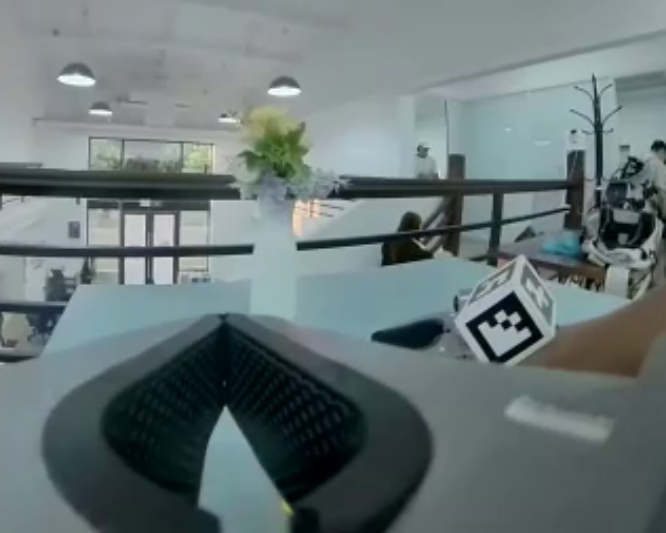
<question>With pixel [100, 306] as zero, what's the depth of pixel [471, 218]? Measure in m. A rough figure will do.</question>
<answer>About 4.2 metres further away.</answer>
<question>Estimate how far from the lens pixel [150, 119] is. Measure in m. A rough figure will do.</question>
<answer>Roughly 4.8 metres from the viewpoint.</answer>
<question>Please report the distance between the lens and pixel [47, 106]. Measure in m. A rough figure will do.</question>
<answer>Maybe 3.7 metres.</answer>
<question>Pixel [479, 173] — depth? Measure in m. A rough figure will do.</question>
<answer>It's 5.3 metres away.</answer>
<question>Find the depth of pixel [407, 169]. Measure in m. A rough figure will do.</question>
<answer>4.7 metres.</answer>
